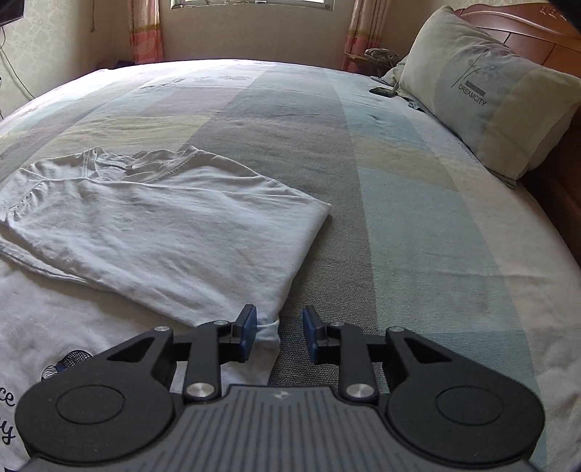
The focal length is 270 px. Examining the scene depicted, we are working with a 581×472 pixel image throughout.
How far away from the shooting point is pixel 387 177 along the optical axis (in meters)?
0.34

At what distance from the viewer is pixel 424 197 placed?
31.9 centimetres

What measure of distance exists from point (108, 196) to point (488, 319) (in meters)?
0.41

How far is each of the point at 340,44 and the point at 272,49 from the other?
1.915 ft

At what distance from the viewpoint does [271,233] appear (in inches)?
9.24

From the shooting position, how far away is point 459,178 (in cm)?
38.4

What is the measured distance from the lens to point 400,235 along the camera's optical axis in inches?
10.22

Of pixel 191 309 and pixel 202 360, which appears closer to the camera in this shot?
pixel 202 360

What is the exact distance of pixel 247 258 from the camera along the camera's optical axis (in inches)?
8.31

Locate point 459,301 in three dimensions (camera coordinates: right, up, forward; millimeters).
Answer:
(165, -48, 207)

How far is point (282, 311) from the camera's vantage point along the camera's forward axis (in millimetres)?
189

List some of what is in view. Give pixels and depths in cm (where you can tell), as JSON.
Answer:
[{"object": "small dark phone", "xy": [381, 90], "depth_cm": 84.2}, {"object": "wooden headboard", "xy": [526, 32]}, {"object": "large pillow", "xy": [483, 90], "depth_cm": 40.9}]

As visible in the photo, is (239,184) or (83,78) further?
(83,78)

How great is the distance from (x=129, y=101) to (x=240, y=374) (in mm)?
665

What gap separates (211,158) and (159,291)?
0.644ft

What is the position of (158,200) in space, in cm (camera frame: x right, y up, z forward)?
(-12.7, 5.0, 25.8)

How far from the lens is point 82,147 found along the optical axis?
1.159 feet
